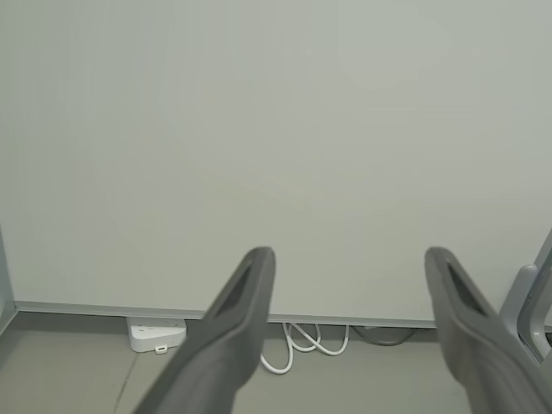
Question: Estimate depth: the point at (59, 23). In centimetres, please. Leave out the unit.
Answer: 56.5

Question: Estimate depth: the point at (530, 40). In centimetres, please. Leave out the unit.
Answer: 56.7

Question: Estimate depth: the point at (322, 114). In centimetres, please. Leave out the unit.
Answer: 61.4

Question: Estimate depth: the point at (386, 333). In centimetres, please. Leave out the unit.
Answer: 87.0

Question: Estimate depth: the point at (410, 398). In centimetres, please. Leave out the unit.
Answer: 72.1

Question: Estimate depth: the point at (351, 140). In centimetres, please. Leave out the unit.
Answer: 63.2

